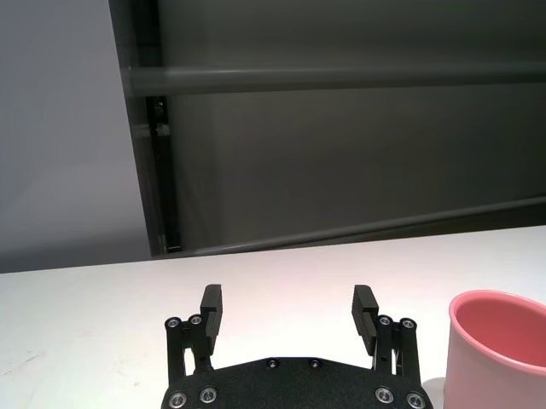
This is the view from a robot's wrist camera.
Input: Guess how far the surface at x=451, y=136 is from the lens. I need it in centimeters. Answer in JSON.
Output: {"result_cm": 100.9}
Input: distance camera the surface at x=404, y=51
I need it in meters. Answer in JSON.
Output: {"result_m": 0.893}
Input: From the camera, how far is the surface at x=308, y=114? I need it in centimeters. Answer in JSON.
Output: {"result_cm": 86.0}
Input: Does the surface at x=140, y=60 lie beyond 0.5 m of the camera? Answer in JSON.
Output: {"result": true}
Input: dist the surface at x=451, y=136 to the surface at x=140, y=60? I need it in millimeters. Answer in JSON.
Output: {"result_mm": 895}
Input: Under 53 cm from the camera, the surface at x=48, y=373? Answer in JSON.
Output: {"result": true}
